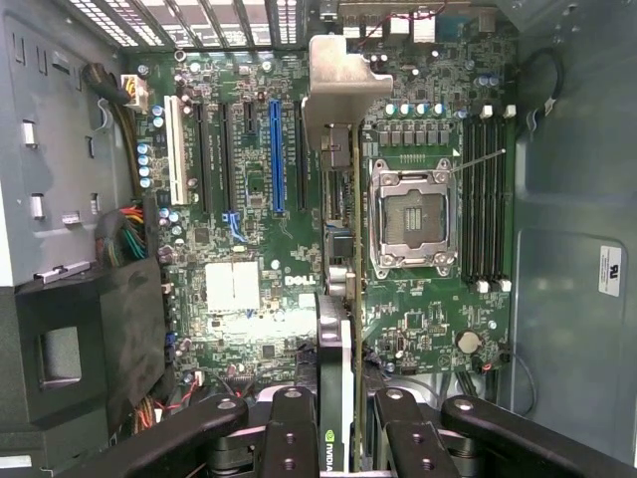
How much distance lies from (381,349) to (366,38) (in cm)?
26.3

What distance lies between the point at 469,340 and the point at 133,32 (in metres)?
0.37

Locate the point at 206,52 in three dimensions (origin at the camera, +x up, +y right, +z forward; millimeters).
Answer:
(157, -91, 318)

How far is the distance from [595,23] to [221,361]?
0.37 meters

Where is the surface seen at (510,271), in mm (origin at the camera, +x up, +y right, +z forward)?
(-25, 172, 349)

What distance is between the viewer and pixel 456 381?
1.244 feet

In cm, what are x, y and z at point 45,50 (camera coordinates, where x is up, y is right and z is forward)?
(11.1, -15.6, 22.2)

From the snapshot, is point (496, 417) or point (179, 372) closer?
point (496, 417)

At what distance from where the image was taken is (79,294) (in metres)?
0.21

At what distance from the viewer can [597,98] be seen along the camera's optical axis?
246 mm

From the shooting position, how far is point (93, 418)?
221mm

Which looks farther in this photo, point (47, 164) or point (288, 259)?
point (288, 259)

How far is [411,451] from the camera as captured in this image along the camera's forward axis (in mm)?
78

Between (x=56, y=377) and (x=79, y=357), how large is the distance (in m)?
0.01

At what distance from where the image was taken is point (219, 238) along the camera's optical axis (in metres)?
0.34

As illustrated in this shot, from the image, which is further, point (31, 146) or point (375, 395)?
point (31, 146)

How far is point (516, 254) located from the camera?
0.34m

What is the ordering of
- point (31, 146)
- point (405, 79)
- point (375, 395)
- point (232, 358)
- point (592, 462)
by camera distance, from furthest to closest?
point (232, 358), point (405, 79), point (31, 146), point (375, 395), point (592, 462)

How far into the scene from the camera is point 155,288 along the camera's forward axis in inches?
11.94

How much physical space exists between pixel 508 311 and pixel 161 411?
311 mm

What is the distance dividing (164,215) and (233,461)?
0.27m

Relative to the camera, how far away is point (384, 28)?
30.4 cm

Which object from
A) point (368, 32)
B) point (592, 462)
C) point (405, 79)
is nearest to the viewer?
point (592, 462)
